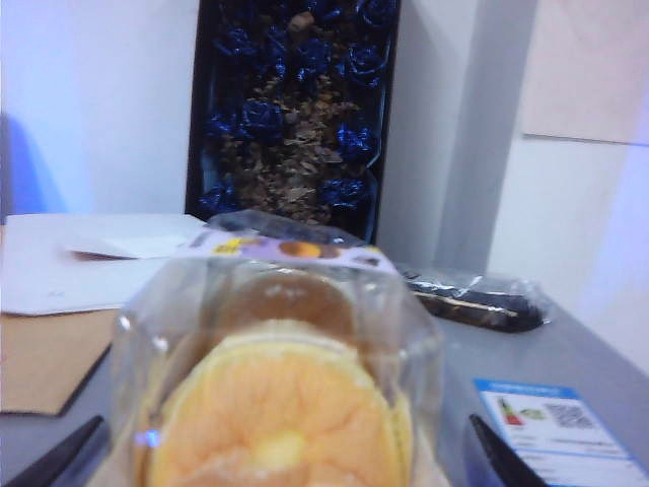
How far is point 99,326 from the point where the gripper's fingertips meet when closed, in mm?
152

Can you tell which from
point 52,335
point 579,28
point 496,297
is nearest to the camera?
point 52,335

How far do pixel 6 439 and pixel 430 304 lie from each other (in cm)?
20.6

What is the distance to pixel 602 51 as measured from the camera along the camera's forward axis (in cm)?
42.2

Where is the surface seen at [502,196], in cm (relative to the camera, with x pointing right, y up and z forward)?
(16.9, 4.5, 45.4)

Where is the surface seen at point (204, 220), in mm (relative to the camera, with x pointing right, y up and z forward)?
(-134, 23, 492)

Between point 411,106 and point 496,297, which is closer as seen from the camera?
point 496,297

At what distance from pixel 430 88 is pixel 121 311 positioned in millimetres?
513

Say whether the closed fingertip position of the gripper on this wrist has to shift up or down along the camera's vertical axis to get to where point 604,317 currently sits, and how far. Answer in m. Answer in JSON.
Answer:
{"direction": "down", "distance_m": 0.042}

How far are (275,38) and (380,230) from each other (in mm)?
286

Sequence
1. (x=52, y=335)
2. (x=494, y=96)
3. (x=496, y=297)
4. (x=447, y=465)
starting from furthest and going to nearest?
(x=494, y=96) > (x=496, y=297) > (x=52, y=335) > (x=447, y=465)

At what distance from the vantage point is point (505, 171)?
0.450 m

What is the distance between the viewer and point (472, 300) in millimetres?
266

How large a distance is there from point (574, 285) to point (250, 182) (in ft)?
1.184

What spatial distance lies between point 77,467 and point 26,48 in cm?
68.4

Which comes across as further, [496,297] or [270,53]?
[270,53]

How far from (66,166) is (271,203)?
32.2cm

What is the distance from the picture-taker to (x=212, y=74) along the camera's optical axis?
50.5 centimetres

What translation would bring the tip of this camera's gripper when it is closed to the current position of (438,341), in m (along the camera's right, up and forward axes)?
(0.063, -0.013, 0.136)

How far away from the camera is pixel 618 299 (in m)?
0.483

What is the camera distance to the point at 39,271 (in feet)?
0.863

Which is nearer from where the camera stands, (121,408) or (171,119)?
(121,408)

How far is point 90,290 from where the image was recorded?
246mm

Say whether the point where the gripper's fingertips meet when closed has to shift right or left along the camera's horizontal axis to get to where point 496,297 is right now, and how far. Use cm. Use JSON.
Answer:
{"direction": "right", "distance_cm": 10.5}

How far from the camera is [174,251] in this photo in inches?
12.75

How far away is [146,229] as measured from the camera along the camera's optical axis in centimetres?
37.6

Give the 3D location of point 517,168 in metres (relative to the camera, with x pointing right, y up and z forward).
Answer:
(0.181, 0.070, 0.447)
